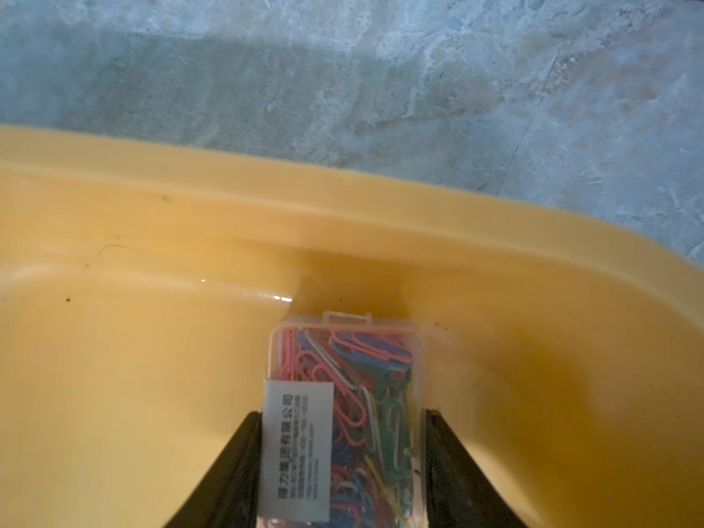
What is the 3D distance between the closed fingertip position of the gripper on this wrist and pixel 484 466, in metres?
0.056

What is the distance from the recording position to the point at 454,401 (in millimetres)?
110

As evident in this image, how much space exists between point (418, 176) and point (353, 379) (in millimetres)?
77

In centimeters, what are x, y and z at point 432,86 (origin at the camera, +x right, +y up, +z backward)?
(3.3, 6.8, -12.4)

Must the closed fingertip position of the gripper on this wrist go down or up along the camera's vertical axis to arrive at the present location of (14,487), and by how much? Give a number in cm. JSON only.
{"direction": "down", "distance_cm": 2.3}

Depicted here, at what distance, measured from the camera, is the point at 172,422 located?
0.104m

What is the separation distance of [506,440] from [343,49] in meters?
0.154

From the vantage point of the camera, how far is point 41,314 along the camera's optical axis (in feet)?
0.333

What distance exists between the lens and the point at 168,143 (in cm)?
11.5

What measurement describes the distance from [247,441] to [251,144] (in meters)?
0.098

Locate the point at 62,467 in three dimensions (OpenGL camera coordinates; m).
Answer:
(-0.102, -0.067, -0.100)

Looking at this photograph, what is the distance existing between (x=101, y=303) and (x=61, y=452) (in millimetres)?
50

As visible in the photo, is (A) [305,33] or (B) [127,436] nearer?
(B) [127,436]

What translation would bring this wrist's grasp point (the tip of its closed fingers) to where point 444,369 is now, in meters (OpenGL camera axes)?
(0.038, 0.014, -0.015)

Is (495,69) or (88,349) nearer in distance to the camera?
(88,349)

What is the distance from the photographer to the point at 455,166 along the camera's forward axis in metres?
0.122

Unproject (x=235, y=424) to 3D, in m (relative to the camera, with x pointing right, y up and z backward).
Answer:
(-0.042, -0.054, -0.105)

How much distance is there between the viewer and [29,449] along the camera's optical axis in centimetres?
10.0

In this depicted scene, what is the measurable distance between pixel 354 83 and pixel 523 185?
7.9 cm

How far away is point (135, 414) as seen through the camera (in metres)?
0.103

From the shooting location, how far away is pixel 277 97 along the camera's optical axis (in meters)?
0.119

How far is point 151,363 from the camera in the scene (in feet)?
0.341

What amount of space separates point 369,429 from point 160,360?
0.078 meters

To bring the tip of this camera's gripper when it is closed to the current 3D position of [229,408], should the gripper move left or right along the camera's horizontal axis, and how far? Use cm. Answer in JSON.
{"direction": "left", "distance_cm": 4.0}
